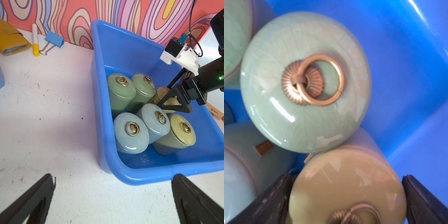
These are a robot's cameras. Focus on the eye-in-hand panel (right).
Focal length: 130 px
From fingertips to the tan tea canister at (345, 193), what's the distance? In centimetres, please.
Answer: 2.9cm
